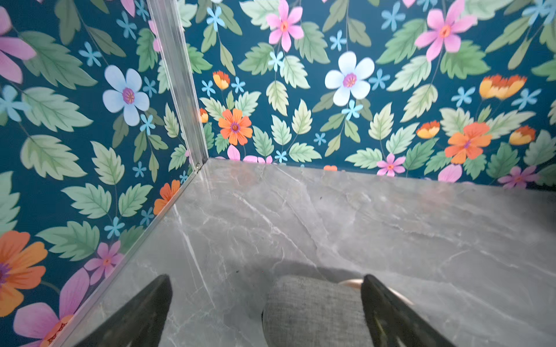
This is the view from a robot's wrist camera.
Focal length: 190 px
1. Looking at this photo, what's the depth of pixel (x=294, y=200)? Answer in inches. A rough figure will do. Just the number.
15
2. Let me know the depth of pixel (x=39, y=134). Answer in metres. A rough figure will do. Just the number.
0.22
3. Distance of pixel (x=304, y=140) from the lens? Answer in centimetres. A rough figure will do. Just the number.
45
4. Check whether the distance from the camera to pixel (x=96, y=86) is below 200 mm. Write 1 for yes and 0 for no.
0
